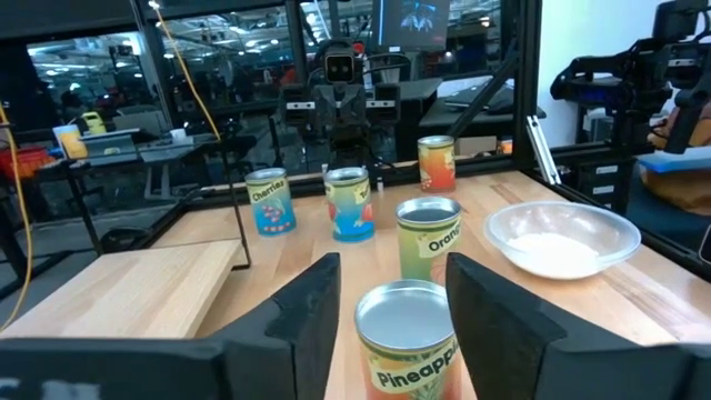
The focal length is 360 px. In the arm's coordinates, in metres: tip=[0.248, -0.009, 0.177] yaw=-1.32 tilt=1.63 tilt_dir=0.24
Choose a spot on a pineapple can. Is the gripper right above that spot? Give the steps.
Pineapple can: at (410, 332)
Going straight down, the gripper lands: below the picture
Offset right in the picture ~ 0.011 m
Offset up in the picture ~ 0.077 m
Picture right, in the arm's axes = (cos(yaw), sin(yaw)) = (cos(-1.32), sin(-1.32)) = (0.248, -0.969)
Picture up, in the arm's axes = (-sin(yaw), cos(yaw)) = (0.969, 0.248)
Move = offset right * picture right + offset up * picture up = 0.011 * (0.248, -0.969) + 0.077 * (0.969, 0.248) = (0.077, 0.008) m
New position = tip + move = (0.248, -0.009) + (0.077, 0.008) = (0.325, -0.001) m
Distance to move = sqrt(0.077**2 + 0.008**2) = 0.077 m
Lined up (within 0.02 m)? 0.077 >= 0.02, so no
